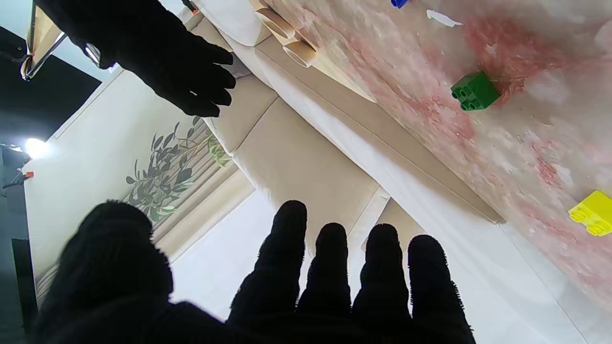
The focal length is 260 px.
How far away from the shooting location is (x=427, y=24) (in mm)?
259

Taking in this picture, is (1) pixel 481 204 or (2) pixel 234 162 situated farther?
(2) pixel 234 162

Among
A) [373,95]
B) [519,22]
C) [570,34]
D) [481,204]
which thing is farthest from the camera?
[373,95]

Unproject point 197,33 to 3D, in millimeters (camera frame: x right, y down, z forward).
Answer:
(-384, -489, 891)

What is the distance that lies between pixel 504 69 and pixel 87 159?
1.138 metres

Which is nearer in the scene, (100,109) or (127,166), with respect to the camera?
(127,166)

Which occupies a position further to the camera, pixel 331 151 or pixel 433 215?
pixel 331 151

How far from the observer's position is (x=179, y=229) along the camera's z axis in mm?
671

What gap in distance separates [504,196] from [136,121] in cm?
99.7

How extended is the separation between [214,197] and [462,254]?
56.0 centimetres

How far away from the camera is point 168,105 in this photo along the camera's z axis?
82.0 cm

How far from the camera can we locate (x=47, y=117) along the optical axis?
87.56 inches

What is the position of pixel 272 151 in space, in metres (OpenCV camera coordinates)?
(-0.091, -0.063, 0.653)

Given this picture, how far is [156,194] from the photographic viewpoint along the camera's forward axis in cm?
72.7

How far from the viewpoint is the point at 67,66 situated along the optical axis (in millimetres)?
2333

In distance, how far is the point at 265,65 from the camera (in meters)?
0.727

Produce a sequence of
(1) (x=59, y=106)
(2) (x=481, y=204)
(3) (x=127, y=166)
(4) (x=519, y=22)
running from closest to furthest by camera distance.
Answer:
(4) (x=519, y=22)
(2) (x=481, y=204)
(3) (x=127, y=166)
(1) (x=59, y=106)

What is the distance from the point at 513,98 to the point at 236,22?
88.7 cm

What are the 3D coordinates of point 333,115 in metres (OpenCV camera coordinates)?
(0.058, -0.144, 0.619)

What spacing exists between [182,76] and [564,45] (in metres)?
0.303

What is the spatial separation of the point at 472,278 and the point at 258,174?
0.486 meters

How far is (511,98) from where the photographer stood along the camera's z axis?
0.772ft

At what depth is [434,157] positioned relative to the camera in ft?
1.730
